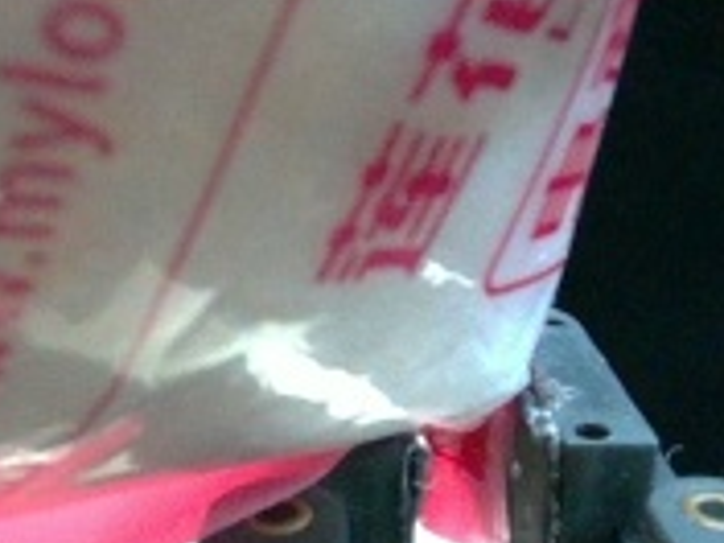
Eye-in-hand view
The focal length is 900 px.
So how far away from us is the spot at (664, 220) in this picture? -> 10.4 inches
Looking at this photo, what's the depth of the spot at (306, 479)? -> 3.0 inches
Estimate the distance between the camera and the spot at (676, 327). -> 10.5 inches
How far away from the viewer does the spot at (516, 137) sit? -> 2.5 inches
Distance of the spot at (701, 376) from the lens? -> 10.4 inches
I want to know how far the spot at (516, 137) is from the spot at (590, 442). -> 1.1 inches
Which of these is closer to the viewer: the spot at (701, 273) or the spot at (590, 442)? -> the spot at (590, 442)
